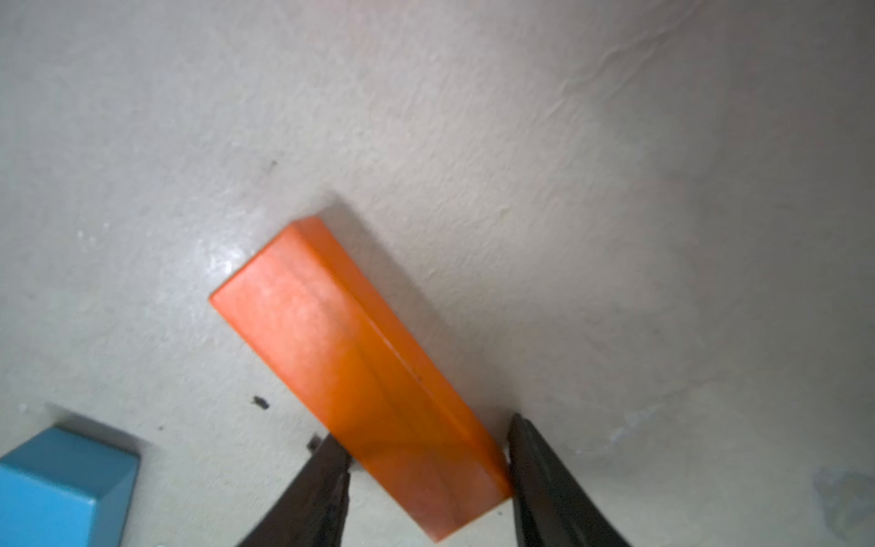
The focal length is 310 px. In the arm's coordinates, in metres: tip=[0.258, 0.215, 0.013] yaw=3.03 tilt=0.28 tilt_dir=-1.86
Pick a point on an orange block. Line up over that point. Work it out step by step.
Orange block: pixel (299, 302)
Where the gripper would land: (434, 447)
Gap right in the picture ≈ -0.033 m
Gap up in the picture ≈ 0.048 m
Picture right, in the arm's axes = (cos(yaw), sin(yaw)) = (cos(3.03), sin(3.03)) = (-0.994, 0.111)
Picture up, in the arm's axes = (-sin(yaw), cos(yaw)) = (-0.111, -0.994)
Move = gap right · picture right + gap up · picture up = -0.033 · (-0.994, 0.111) + 0.048 · (-0.111, -0.994) = (0.027, -0.051) m
Target = tip + move = (0.258, 0.215) + (0.027, -0.051) = (0.285, 0.164) m
Distance to move = √(0.027² + (-0.051)²) = 0.058 m
Lined up already (within 0.02 m)? 0.058 ≥ 0.02, so no
